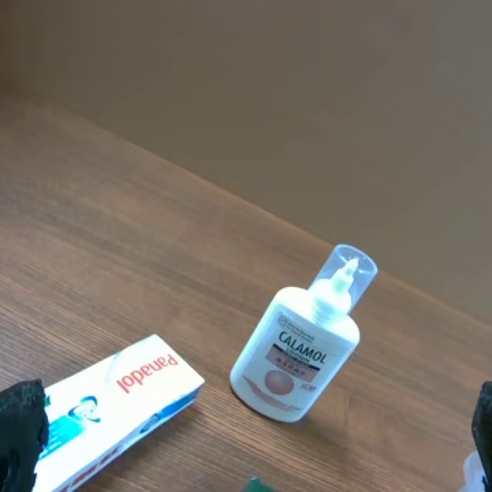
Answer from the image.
**Question:** Compute the distance along the gripper's forward axis from the finger tips to the white label seen at column 294, row 360. (in m) Leave out the unit.
**Answer:** 0.160

**Question:** sideways move needed to align with the white label seen at column 294, row 360, in m? Leave out the unit. Count left as positive.
**Answer:** -0.021

